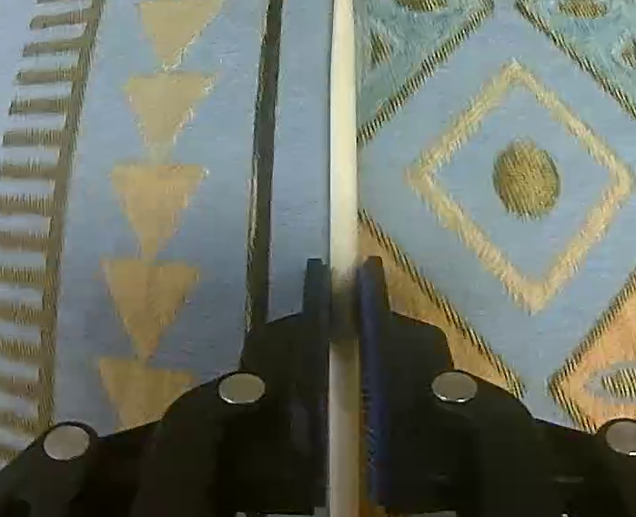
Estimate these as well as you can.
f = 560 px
[request] Which sits closer to the camera, pixel (386, 149) or pixel (273, 486), in this frame? Use a full sentence.
[reply] Looking at pixel (386, 149) and pixel (273, 486), what sits nearer the lens is pixel (273, 486).
[request] Which sits closer to the camera, pixel (5, 212) or pixel (476, 448), in this frame? Use a full sentence.
[reply] Looking at pixel (5, 212) and pixel (476, 448), what sits nearer the lens is pixel (476, 448).
[request] Which sits closer to the camera, pixel (313, 2) or pixel (23, 468), in this frame? Use a full sentence.
[reply] Looking at pixel (313, 2) and pixel (23, 468), what sits nearer the lens is pixel (23, 468).
[request] Pixel (250, 45) is how far from the camera? Use a full sentence.
[reply] The camera's distance to pixel (250, 45) comes out to 15.0cm.
[request] Judging from the image, how far is pixel (386, 149) from pixel (313, 2)? Use a full sentence.
[reply] The distance separating pixel (386, 149) and pixel (313, 2) is roughly 5.0cm.
[request] Any idea how far pixel (476, 448) is from pixel (23, 468)? Use a full sentence.
[reply] Pixel (23, 468) lies at a distance from pixel (476, 448) of about 6.4cm.
[request] how far is pixel (5, 212) from pixel (273, 486) in real life
Use a full sentence.
[reply] A straight line from pixel (273, 486) to pixel (5, 212) would be 12.7cm long.
